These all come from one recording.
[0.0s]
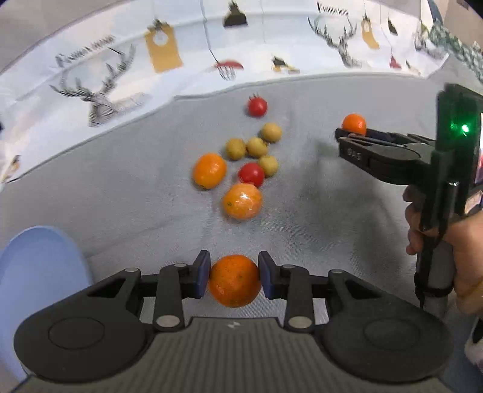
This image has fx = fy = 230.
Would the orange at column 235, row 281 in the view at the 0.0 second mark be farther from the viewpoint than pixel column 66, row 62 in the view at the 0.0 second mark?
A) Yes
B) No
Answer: B) No
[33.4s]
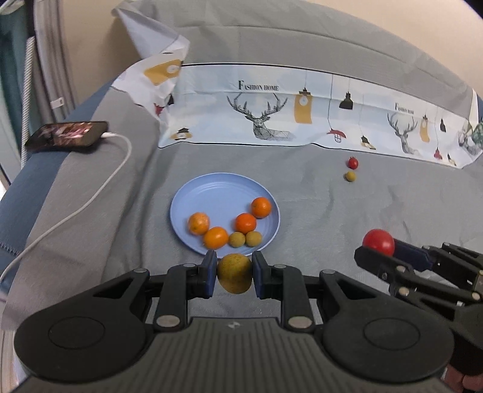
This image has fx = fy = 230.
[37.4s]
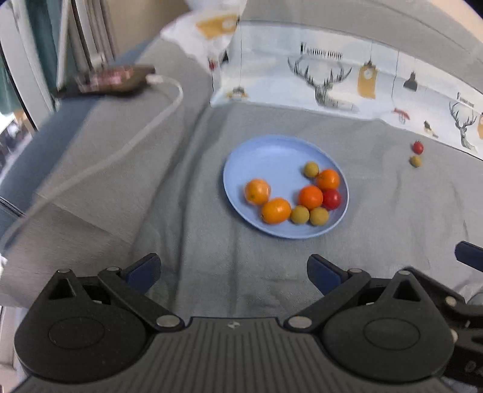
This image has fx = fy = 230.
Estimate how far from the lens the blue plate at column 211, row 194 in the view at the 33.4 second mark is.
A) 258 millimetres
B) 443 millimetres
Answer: B) 443 millimetres
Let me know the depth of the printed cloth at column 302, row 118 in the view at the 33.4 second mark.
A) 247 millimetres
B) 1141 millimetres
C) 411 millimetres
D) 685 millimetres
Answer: D) 685 millimetres
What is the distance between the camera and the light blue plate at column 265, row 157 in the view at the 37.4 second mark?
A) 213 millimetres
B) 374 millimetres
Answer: B) 374 millimetres
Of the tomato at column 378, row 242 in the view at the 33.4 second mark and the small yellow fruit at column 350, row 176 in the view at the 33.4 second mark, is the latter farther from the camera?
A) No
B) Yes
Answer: B) Yes
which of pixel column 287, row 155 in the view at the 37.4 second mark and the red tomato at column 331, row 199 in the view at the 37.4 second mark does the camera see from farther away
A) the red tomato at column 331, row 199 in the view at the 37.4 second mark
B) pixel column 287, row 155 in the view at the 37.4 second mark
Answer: B) pixel column 287, row 155 in the view at the 37.4 second mark
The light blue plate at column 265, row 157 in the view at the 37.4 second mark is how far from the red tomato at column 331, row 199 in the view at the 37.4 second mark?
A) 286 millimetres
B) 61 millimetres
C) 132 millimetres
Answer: C) 132 millimetres
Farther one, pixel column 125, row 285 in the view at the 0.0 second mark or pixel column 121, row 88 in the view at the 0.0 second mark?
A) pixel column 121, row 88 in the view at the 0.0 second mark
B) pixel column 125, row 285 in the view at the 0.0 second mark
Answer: A) pixel column 121, row 88 in the view at the 0.0 second mark
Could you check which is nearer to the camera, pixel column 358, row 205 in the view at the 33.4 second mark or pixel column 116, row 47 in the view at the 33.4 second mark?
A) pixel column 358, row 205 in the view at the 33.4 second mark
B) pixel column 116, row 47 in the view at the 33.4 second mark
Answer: A) pixel column 358, row 205 in the view at the 33.4 second mark
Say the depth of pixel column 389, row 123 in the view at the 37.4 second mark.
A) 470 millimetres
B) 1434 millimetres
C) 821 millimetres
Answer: A) 470 millimetres
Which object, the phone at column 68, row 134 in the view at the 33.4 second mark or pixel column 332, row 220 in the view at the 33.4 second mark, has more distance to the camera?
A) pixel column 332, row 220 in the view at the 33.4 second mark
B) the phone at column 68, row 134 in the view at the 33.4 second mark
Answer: A) pixel column 332, row 220 in the view at the 33.4 second mark
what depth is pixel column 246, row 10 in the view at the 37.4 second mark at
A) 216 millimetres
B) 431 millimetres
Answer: B) 431 millimetres
